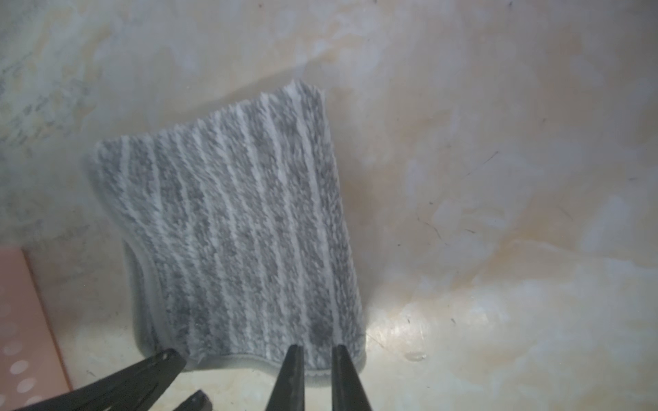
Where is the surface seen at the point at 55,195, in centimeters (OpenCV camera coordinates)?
(-20.8, -1.5, 17.7)

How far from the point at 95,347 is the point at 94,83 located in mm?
190

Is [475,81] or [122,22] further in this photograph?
[122,22]

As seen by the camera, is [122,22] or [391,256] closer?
[391,256]

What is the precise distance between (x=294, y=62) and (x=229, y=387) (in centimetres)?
19.3

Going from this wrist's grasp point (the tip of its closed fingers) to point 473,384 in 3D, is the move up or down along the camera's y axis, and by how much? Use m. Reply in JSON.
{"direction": "down", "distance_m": 0.032}

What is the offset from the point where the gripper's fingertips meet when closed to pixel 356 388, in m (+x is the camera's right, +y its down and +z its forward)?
(0.009, -0.002, -0.025)

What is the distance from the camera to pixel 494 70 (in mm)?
101

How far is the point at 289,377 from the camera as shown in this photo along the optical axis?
7.4 cm

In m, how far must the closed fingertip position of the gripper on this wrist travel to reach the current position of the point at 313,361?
0.054

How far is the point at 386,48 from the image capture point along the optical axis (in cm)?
11.0

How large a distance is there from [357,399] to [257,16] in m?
0.165

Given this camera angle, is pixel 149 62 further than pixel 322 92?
Yes

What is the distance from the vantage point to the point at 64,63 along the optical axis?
16.0cm

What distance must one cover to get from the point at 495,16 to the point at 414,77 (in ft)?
0.124

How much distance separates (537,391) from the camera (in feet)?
0.374

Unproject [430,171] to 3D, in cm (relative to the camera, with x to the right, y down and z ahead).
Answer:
(5.1, -2.0, 11.2)

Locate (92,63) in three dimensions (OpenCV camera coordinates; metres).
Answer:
(-0.156, -0.095, 0.154)

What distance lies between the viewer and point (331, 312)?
0.134m

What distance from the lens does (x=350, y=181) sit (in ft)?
0.395

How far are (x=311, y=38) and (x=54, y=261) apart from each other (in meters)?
0.255

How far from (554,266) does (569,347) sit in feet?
0.124

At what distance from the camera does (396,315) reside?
4.96 inches

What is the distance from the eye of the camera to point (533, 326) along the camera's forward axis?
111 millimetres

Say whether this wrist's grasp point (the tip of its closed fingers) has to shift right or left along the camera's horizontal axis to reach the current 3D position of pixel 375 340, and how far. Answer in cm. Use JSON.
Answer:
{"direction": "right", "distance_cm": 2.7}
